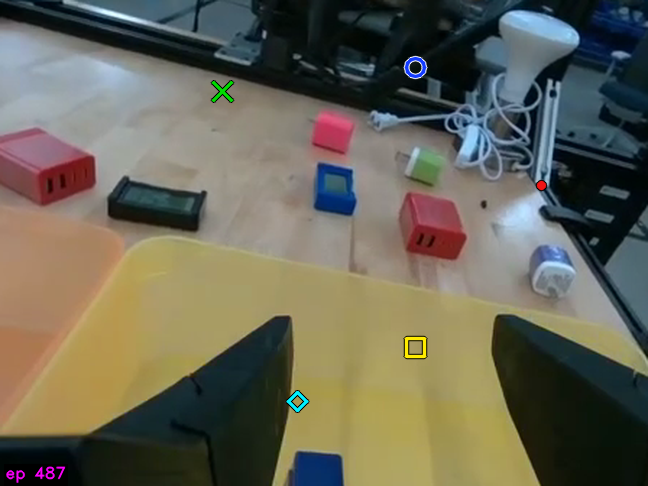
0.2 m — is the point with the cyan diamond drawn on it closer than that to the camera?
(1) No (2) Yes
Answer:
(1)
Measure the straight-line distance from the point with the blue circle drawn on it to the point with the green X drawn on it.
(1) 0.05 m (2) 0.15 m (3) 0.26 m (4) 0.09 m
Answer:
(3)
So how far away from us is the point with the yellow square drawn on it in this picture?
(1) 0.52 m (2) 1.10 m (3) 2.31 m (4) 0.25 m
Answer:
(4)
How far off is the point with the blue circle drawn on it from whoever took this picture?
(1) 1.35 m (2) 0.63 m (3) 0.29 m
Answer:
(2)
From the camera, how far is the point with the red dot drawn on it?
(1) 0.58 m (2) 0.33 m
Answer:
(1)
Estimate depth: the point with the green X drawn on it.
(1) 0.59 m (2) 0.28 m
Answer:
(1)
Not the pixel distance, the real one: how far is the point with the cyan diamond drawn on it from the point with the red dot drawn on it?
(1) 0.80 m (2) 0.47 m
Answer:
(2)
